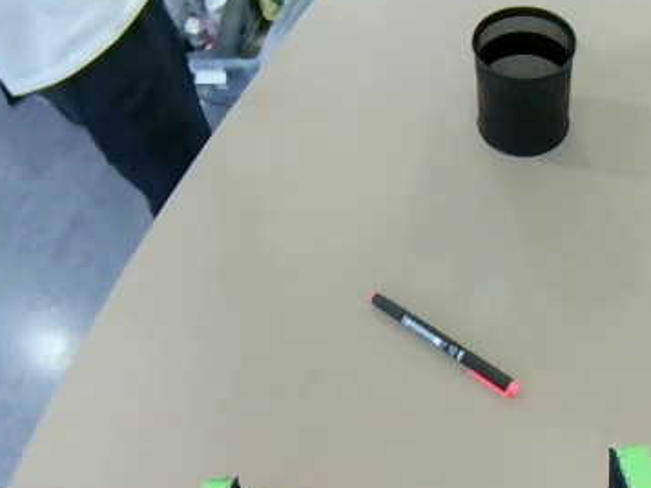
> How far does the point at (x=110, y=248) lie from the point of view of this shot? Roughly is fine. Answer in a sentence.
Its depth is about 1.87 m.
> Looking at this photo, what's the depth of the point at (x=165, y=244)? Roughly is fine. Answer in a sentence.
I'd estimate 0.60 m.
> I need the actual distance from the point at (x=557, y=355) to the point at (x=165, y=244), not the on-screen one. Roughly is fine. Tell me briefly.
Around 0.36 m, point to point.
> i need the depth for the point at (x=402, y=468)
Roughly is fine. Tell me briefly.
About 0.45 m from the camera.
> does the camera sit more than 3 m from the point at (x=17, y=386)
No
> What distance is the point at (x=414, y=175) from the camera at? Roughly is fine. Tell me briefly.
About 0.57 m from the camera.
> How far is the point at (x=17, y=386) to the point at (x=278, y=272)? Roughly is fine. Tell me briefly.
Around 1.50 m, point to point.
